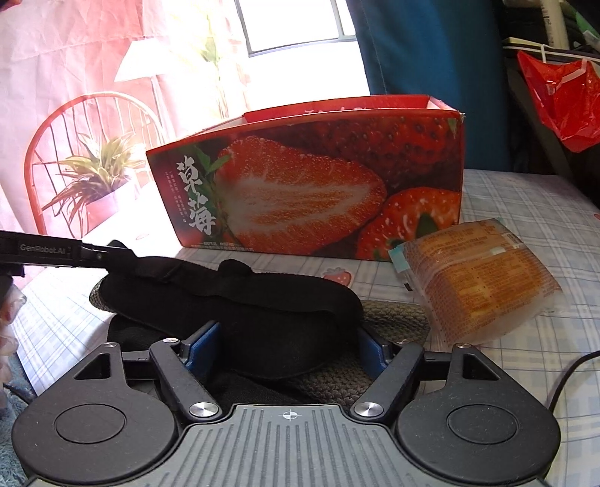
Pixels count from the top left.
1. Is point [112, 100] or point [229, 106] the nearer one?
point [112, 100]
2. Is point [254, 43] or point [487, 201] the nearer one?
point [487, 201]
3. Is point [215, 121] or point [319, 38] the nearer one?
point [215, 121]
